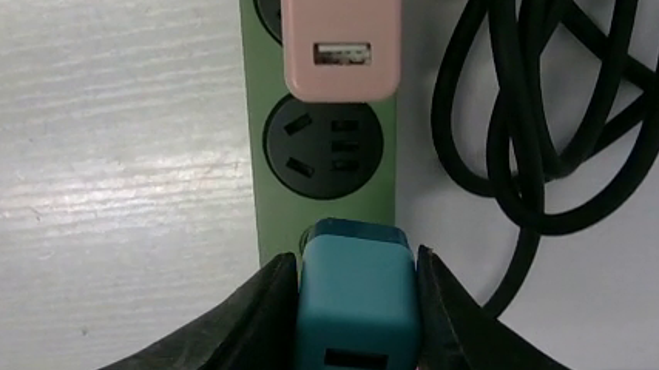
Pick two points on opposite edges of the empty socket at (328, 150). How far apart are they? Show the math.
Actual span ≈ 3.6 cm
Endpoints: (263, 143), (381, 156)
Apparent span = √((381 - 263)² + (156 - 143)²) = 119 px
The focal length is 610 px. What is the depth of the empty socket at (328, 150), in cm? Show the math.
Depth = focal length · actual span / apparent span = 610 · 3.6 / 119 = 18.5 cm
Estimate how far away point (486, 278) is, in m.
0.233
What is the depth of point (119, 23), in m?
0.198
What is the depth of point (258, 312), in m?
0.100
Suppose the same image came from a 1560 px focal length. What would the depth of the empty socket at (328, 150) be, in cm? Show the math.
Depth = focal length · actual span / apparent span = 1560 · 3.6 / 119 = 47.2 cm
